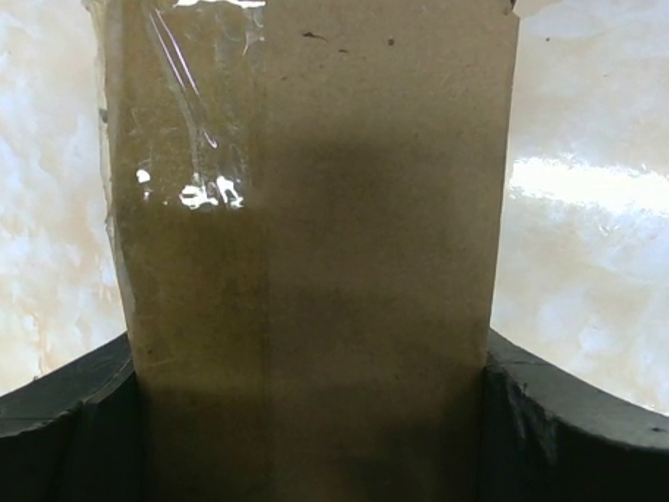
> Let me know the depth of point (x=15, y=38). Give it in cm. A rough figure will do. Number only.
20
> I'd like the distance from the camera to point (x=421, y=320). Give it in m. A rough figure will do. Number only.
0.09
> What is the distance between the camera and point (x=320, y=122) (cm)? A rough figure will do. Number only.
8
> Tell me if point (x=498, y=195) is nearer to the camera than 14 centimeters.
Yes
